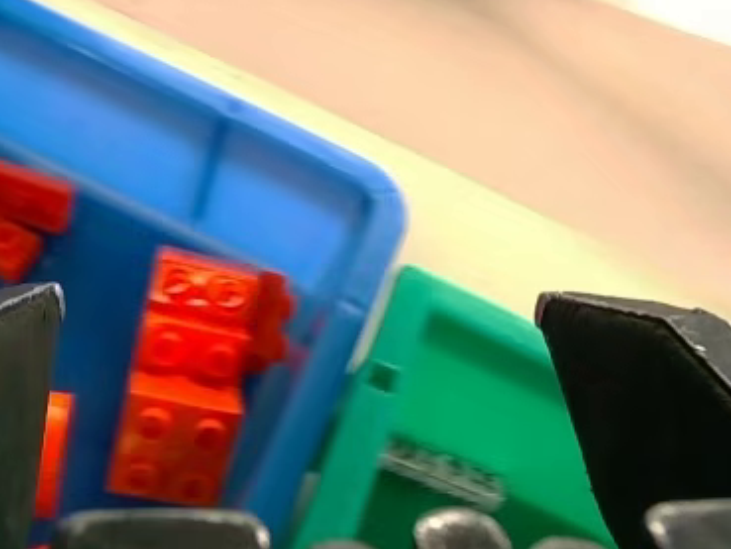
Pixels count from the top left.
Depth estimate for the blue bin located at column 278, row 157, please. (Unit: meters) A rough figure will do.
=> Approximately 0.22 m.
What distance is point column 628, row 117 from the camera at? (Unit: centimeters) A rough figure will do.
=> Approximately 37 cm.
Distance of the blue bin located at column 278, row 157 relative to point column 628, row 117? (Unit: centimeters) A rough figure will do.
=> Approximately 21 cm.
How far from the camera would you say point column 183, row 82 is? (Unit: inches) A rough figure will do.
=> Approximately 8 in.
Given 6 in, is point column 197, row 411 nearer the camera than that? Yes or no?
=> No.
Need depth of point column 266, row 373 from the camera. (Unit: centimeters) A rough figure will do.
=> Approximately 22 cm.
